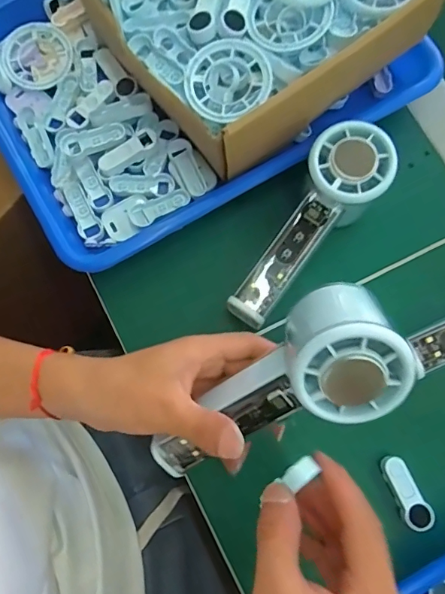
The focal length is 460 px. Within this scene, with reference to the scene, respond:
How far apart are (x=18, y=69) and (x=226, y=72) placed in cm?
18.9

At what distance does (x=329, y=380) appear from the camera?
0.229m

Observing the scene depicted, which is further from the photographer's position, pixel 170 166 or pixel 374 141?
pixel 170 166

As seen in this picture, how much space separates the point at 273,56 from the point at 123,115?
4.86 inches

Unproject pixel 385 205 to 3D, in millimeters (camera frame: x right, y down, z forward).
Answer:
(137, -76, 400)

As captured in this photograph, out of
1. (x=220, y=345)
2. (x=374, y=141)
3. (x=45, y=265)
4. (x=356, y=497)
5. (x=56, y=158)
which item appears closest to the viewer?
(x=356, y=497)

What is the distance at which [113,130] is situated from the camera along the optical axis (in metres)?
0.364

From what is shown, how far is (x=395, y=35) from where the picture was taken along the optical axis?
0.322m

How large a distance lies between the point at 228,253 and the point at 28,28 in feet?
0.820

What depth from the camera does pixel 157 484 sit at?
391mm

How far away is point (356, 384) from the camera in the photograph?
22.6 centimetres

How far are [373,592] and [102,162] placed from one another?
0.329 metres

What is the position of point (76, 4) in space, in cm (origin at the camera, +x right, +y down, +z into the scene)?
(-12.4, -24.5, 39.5)

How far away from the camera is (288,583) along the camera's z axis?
200mm

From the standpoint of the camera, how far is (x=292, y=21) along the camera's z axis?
1.076 ft

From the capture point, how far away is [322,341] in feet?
0.715

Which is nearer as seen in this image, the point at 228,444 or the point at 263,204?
the point at 228,444

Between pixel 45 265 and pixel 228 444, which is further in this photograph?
pixel 45 265

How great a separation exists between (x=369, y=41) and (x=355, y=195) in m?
0.093

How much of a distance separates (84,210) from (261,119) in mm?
153

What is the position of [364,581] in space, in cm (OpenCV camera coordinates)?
(6.1, 12.3, 19.2)

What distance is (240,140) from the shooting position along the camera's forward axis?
0.312 metres

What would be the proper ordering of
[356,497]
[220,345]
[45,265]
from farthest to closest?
1. [45,265]
2. [220,345]
3. [356,497]
